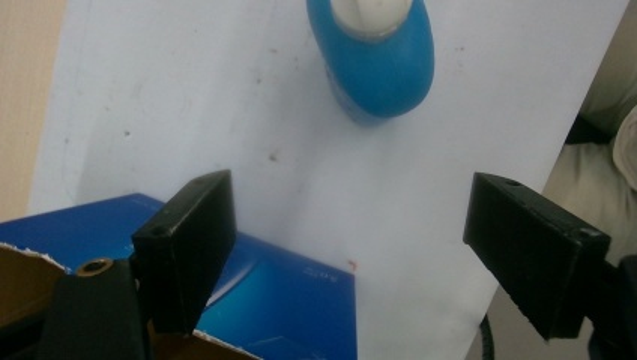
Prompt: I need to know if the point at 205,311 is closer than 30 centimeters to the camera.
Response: Yes

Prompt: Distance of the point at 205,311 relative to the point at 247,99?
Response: About 20.1 centimeters

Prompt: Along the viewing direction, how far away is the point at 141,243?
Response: About 7.0 centimeters

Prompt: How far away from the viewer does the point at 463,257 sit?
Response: About 32.5 centimeters

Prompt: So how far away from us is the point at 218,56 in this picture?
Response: About 31.8 centimeters

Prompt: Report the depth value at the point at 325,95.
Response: About 31.5 centimeters

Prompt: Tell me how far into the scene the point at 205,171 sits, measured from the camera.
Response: About 33.5 centimeters

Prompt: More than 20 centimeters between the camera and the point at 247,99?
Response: Yes

